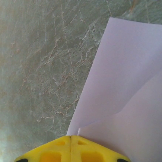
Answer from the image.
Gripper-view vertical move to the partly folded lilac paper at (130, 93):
up
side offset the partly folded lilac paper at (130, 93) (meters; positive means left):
-0.028
